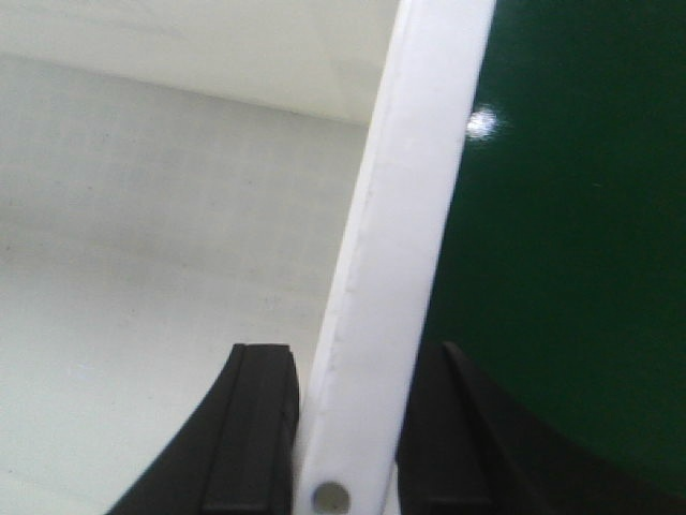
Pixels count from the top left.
the surface at (431, 138) range from camera (centimetres)	10
the surface at (431, 138) → the surface at (120, 477) length (centimetres)	30
the surface at (105, 378) distance to camera (centimetres)	32
range to the surface at (55, 116) (centimetres)	35
the surface at (594, 283) z-depth (centimetres)	35
the surface at (543, 79) distance from lens (centimetres)	37
